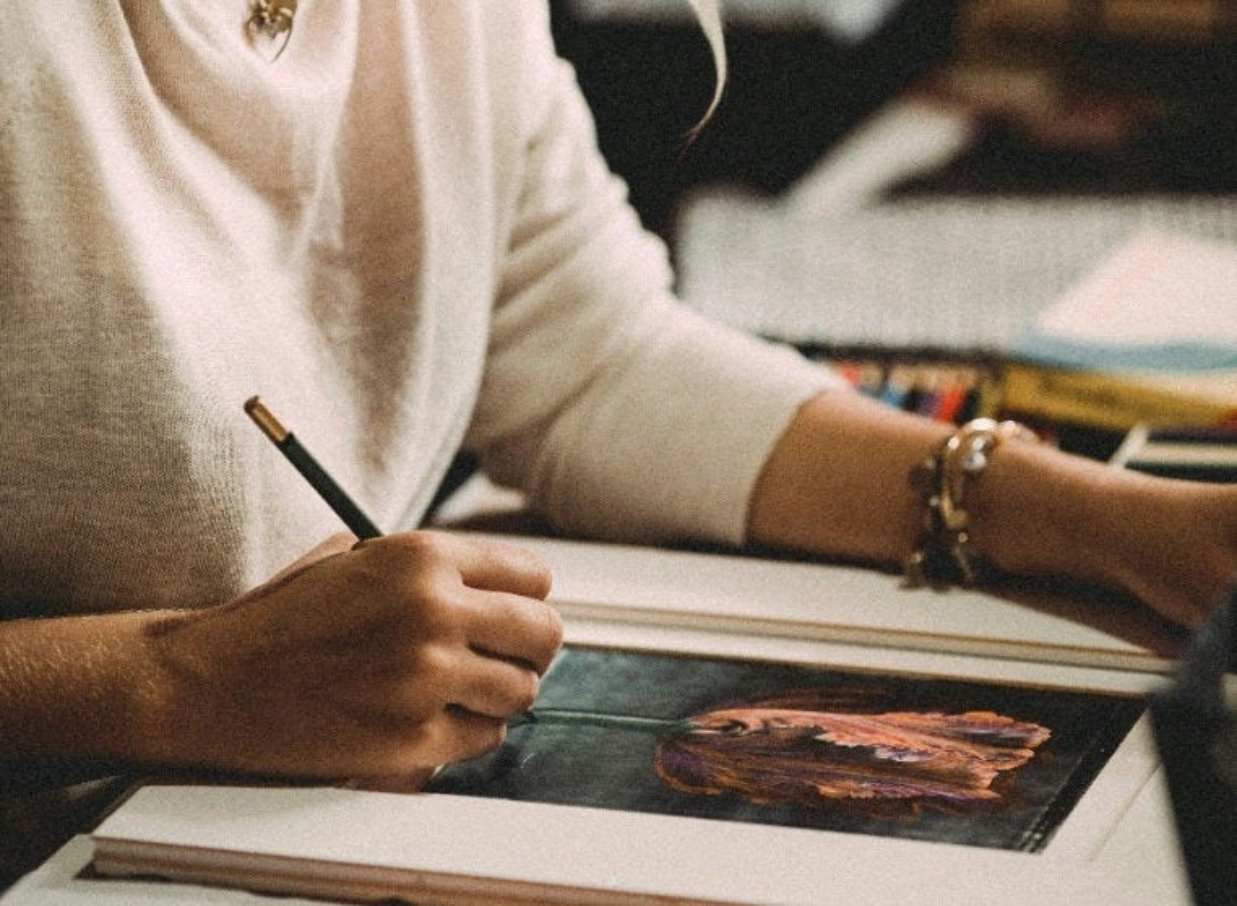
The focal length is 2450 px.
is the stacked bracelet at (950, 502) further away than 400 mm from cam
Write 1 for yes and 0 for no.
1
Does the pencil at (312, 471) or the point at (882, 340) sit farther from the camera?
the point at (882, 340)
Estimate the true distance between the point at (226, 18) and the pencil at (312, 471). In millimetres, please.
174 mm
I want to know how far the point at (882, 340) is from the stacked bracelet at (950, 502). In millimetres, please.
241 mm
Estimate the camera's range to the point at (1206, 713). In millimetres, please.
822 mm
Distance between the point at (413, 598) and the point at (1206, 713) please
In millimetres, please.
270 mm
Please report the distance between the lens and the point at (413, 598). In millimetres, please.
833 mm
